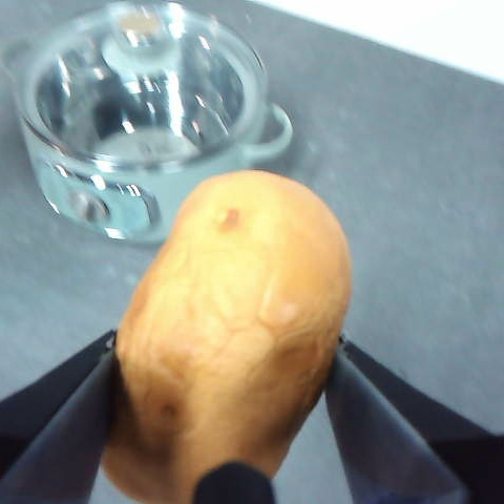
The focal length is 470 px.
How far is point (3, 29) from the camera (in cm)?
69.5
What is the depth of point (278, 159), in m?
0.610
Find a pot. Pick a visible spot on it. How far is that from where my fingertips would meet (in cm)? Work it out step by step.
Where the fingertips would meet: pixel (227, 341), depth ~ 13.4 cm
Pot: pixel (146, 126), depth ~ 59.2 cm
Forward = object depth - fingertip depth = 59.2 - 13.4 = 45.8 cm
Right of the fingertips ~ -10.2 cm
Down from the fingertips ~ -18.1 cm
Straight-line distance = sqrt(forward**2 + right**2 + down**2) = sqrt(45.8**2 + (-10.2)**2 + (-18.1)**2) = 50.3 cm
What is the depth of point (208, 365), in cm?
9.2
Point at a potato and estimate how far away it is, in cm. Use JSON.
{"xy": [235, 326], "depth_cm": 9.2}
